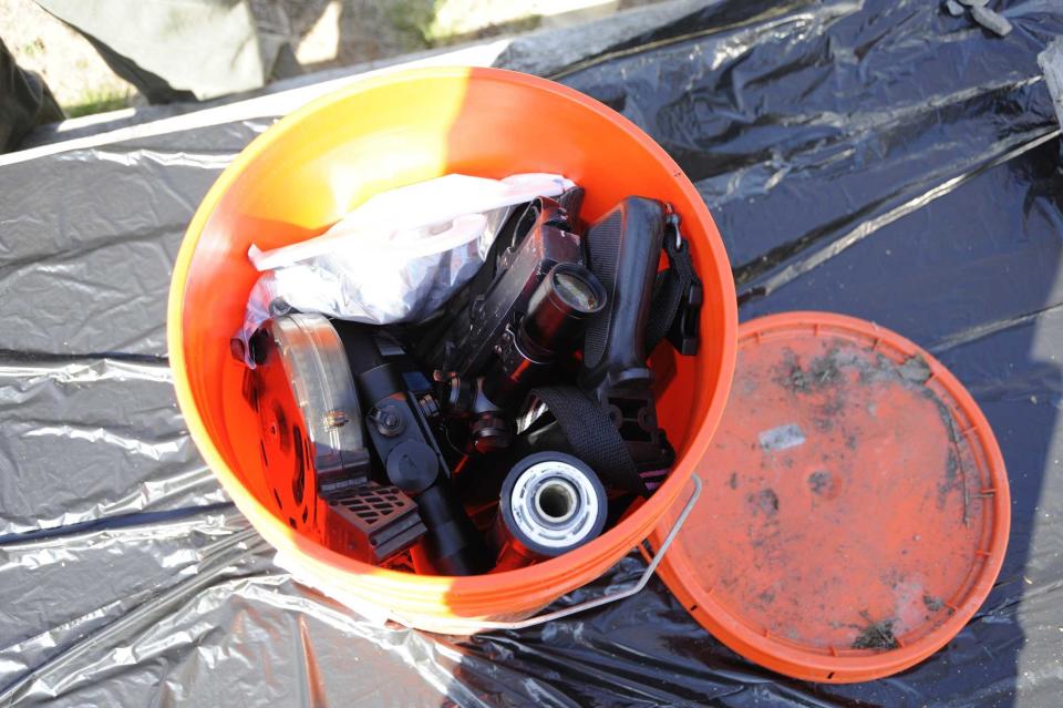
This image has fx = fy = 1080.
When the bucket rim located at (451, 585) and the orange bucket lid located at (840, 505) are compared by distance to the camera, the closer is the bucket rim.
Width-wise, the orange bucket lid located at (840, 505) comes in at 0.27 metres.
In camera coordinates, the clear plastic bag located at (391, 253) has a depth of 0.72 metres.
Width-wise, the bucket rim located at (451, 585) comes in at 0.30 metres.
